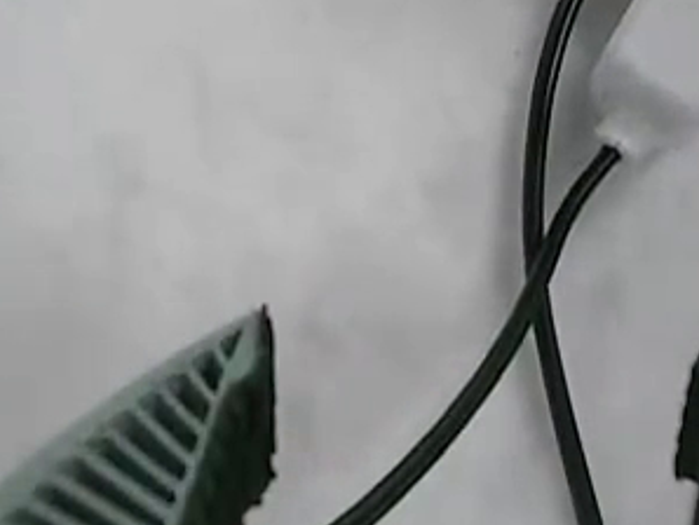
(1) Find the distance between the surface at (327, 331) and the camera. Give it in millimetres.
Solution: The range from the camera to the surface at (327, 331) is 174 millimetres.
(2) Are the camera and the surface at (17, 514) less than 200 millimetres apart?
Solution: Yes.
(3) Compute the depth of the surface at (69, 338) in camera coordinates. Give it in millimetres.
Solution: Judging by eye, the surface at (69, 338) is 178 millimetres from the camera.
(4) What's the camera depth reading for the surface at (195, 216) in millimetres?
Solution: Seen from the camera, the surface at (195, 216) lies at a depth of 180 millimetres.
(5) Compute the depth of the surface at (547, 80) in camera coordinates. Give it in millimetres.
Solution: Looking through the camera, the surface at (547, 80) is about 173 millimetres away.
